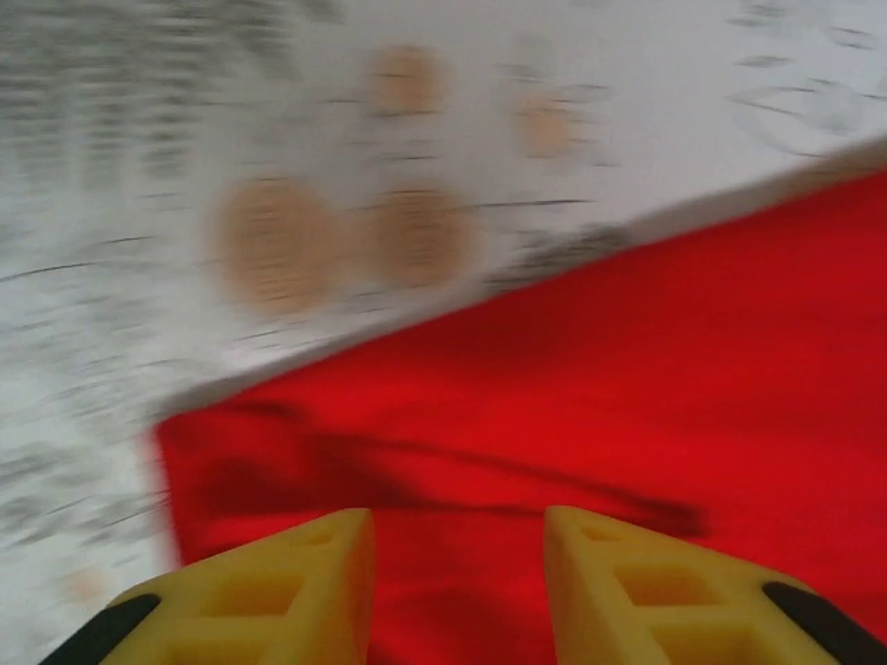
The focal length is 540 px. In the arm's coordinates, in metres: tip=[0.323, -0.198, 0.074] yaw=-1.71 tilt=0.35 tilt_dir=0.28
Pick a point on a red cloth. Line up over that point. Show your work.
Red cloth: at (685, 387)
Where the gripper would land: (486, 431)
Offset right in the image ≈ 0.052 m
Offset up in the image ≈ 0.013 m
Image right, in the arm's axes = (cos(yaw), sin(yaw)) = (cos(-1.71), sin(-1.71)) = (-0.139, -0.990)
Image up, in the arm's axes = (-sin(yaw), cos(yaw)) = (0.990, -0.139)
Move = offset right * image right + offset up * image up = 0.052 * (-0.139, -0.990) + 0.013 * (0.990, -0.139) = (0.006, -0.053) m
Goal = tip + move = (0.323, -0.198) + (0.006, -0.053) = (0.329, -0.251) m
Distance to move = sqrt(0.006^2 + (-0.053)^2) = 0.053 m
Lined up to begin with (within 0.02 m)? 0.053 >= 0.02, so no
